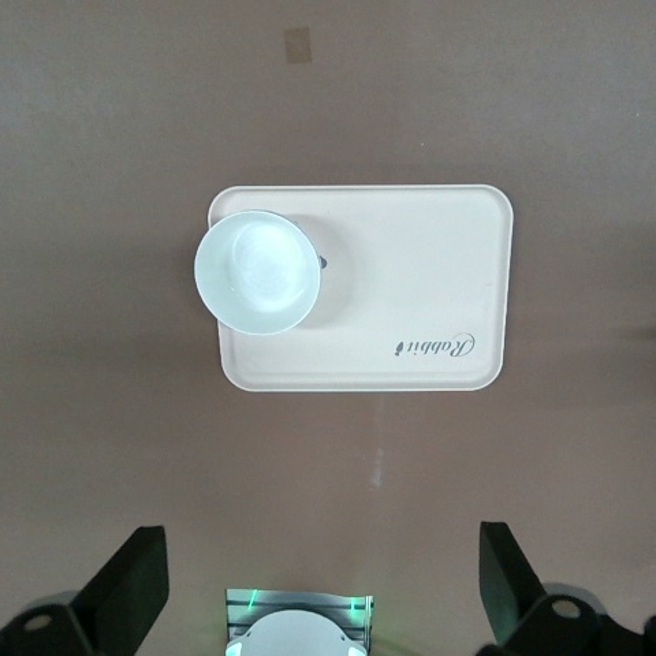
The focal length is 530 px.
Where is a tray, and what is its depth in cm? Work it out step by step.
Position in the image: (407, 315)
Edges: (360, 186), (360, 390)
Apparent size = 390 − 186 = 204 px
Physical size ≈ 22.0 cm
Distance = focal length × physical size ÷ apparent size = 530 × 22.0 ÷ 204 = 57.2 cm
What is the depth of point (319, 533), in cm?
65.8
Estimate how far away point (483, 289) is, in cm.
56.0
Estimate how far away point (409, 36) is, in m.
0.490
